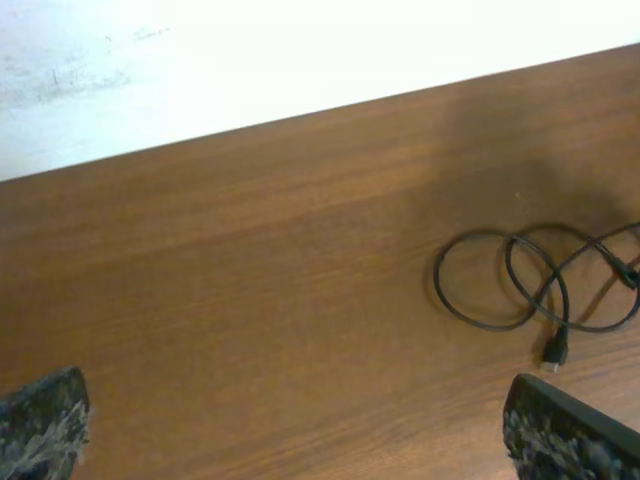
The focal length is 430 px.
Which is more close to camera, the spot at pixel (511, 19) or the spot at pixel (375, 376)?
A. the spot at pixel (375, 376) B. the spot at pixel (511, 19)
A
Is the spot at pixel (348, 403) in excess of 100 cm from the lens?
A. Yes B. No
B
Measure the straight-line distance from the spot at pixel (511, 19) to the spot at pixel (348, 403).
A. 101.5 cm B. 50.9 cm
B
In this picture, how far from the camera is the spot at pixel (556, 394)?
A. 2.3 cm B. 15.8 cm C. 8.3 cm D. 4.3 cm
C
